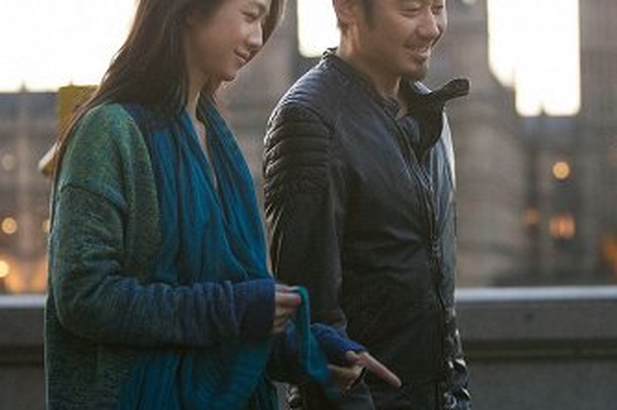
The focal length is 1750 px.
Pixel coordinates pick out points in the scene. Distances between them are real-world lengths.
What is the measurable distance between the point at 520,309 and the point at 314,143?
2.46 m

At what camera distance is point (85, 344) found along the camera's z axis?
3395 millimetres

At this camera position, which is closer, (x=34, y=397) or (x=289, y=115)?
(x=289, y=115)

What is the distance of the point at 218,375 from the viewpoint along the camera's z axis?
3370mm

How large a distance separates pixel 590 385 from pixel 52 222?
3089mm

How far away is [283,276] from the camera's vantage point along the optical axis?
3617 mm

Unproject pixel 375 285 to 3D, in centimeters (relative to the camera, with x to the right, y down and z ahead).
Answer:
(14, 17, 374)

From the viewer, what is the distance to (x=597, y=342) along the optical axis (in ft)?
19.7

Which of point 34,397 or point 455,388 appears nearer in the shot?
point 455,388

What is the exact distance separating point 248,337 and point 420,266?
541 millimetres

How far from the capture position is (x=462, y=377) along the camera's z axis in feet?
12.8

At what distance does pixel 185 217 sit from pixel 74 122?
29 cm

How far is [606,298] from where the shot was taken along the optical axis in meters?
6.02

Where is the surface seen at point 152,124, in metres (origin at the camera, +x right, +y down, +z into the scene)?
(-0.31, -0.16, 3.45)

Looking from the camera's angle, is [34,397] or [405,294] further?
[34,397]

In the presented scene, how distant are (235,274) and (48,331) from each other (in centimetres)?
38

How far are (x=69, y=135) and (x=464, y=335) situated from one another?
9.09ft

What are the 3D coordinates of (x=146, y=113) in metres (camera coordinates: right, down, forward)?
(-0.32, -0.18, 3.47)

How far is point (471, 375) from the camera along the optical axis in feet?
19.8

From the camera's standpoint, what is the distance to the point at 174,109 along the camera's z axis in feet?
11.5

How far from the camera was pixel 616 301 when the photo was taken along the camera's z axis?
5.96 metres
